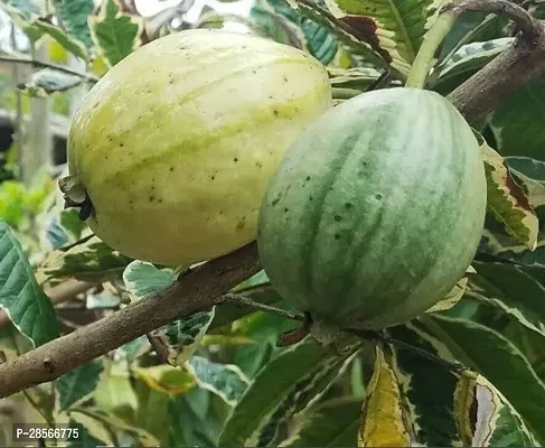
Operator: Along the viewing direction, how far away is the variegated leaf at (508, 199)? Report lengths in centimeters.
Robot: Roughly 39.8 centimeters.
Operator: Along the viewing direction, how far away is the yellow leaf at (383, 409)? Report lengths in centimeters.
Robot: Roughly 43.0 centimeters.
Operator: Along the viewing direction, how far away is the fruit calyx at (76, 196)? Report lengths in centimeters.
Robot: Roughly 36.4 centimeters.
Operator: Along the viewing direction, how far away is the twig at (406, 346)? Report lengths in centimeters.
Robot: Roughly 44.1 centimeters.
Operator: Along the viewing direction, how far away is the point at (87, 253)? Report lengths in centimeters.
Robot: Roughly 50.0 centimeters.
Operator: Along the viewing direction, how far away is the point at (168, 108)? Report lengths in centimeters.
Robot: Roughly 35.4 centimeters.
